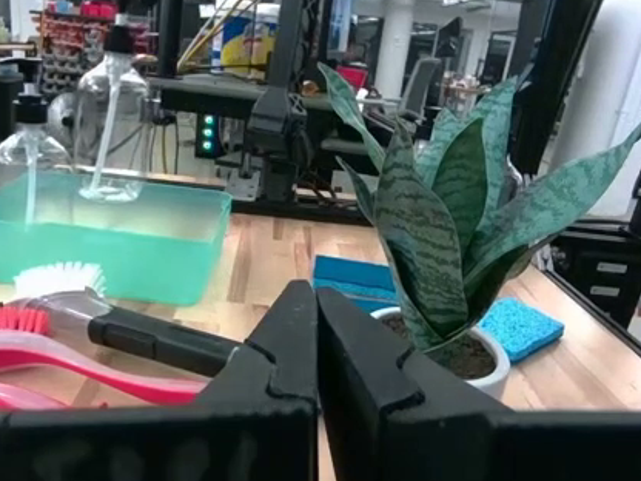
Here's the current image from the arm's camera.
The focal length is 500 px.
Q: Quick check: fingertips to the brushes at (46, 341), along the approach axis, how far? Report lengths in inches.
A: About 8.2 in
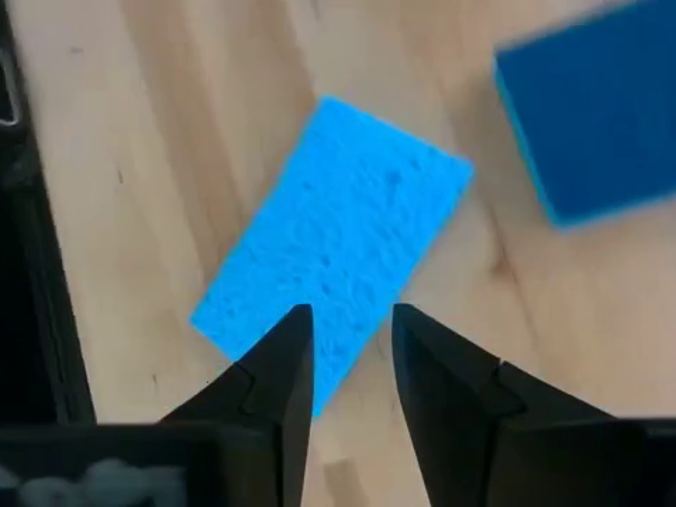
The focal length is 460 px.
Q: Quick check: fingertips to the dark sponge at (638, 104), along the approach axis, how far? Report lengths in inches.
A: About 2.2 in
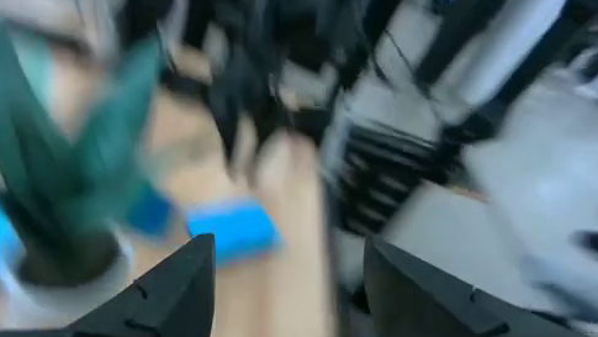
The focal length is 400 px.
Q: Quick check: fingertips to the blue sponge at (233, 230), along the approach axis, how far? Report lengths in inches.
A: About 13.8 in
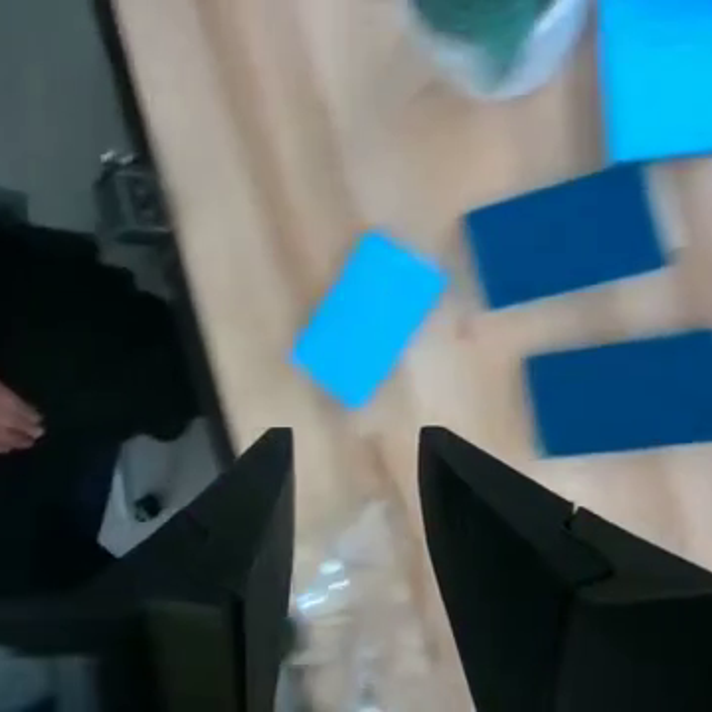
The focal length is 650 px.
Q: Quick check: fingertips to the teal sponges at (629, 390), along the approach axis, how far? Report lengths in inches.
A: About 9.8 in
